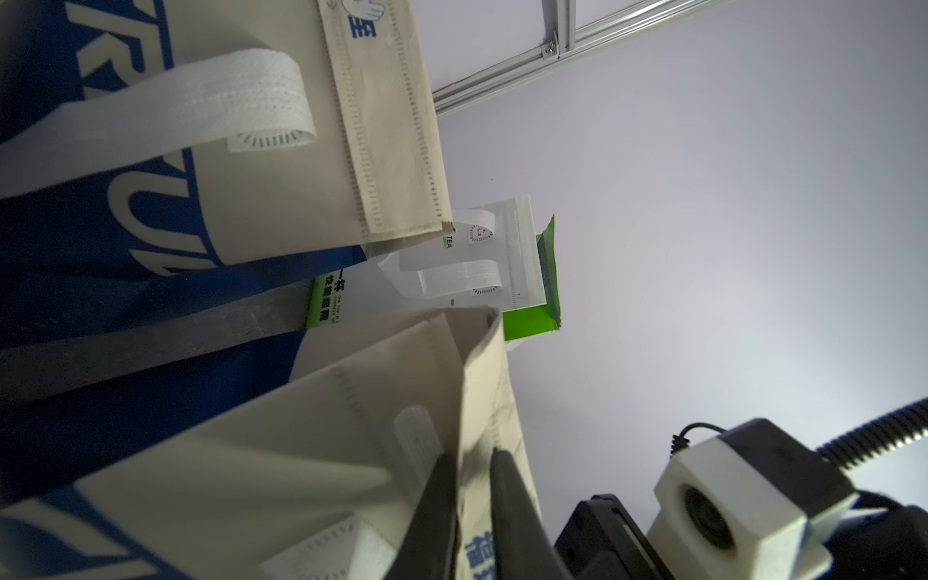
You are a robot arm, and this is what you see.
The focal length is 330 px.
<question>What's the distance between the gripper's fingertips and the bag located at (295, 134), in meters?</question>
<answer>0.123 meters</answer>
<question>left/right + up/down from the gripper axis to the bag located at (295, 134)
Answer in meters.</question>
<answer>left: 0.063 meters, then up: 0.081 meters</answer>
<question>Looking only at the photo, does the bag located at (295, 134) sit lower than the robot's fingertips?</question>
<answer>no</answer>
